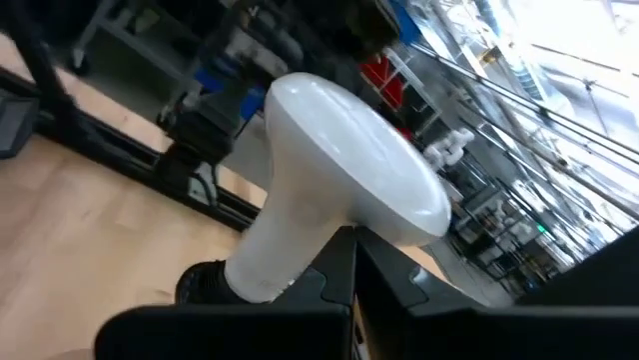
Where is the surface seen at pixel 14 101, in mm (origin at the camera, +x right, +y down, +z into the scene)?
(-359, -94, 375)

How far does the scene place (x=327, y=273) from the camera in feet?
0.232

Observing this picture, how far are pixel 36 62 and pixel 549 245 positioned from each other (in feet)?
20.036

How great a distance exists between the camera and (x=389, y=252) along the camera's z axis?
0.083m

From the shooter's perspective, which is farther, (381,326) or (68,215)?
(68,215)

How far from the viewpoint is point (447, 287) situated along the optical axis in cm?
6.5

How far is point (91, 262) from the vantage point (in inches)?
13.60

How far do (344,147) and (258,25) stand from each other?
0.142 meters

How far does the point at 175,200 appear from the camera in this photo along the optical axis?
0.511m

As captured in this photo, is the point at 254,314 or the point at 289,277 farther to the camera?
the point at 289,277

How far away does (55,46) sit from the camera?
1863 mm

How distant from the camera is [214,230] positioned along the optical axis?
0.527 m

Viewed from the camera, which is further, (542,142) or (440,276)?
(542,142)

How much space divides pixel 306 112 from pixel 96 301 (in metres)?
0.330

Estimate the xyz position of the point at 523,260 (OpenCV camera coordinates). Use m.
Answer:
(3.205, 1.248, 5.076)

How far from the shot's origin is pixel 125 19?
228.1cm

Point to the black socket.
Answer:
(205,285)

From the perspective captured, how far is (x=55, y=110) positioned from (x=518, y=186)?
19.451 feet
